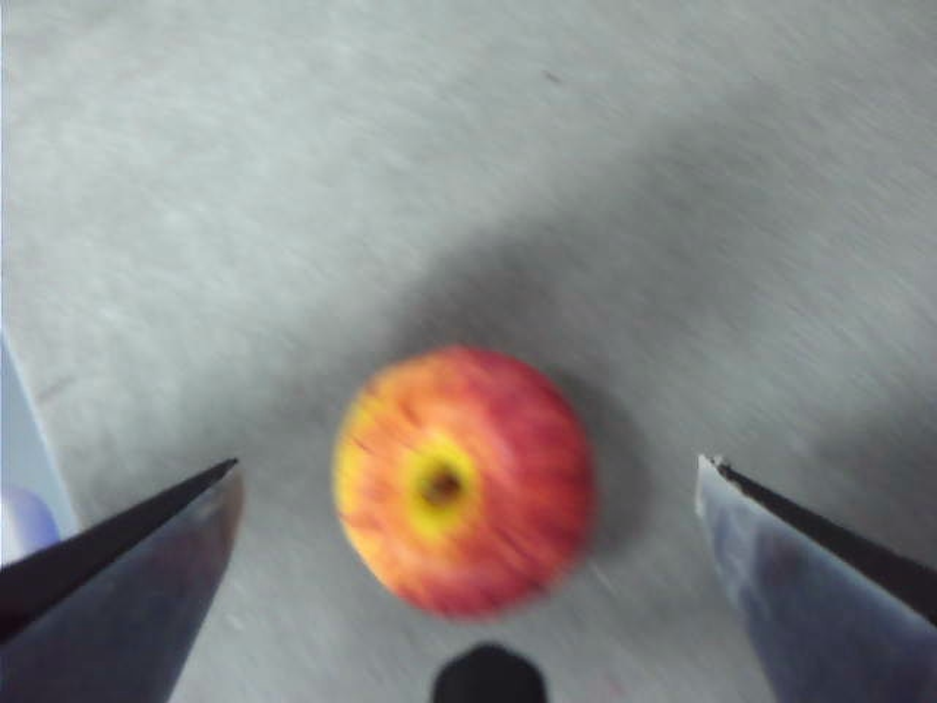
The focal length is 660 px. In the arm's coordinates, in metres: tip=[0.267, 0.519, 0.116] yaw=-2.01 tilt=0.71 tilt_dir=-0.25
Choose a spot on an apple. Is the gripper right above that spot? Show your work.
Apple: at (466, 484)
Where the gripper would land: (499, 494)
Offset right in the image ≈ -0.009 m
Offset up in the image ≈ 0.002 m
Image right, in the arm's axes = (cos(yaw), sin(yaw)) = (cos(-2.01), sin(-2.01)) = (-0.425, -0.905)
Image up, in the arm's axes = (-sin(yaw), cos(yaw)) = (0.905, -0.425)
Move = offset right × image right + offset up × image up = -0.009 × (-0.425, -0.905) + 0.002 × (0.905, -0.425) = (0.006, 0.007) m
Target = tip + move = (0.267, 0.519) + (0.006, 0.007) = (0.273, 0.526) m
Length of the move = √(0.006² + 0.007²) = 0.009 m
Lined up (within 0.02 m)? 0.009 < 0.02, so yes
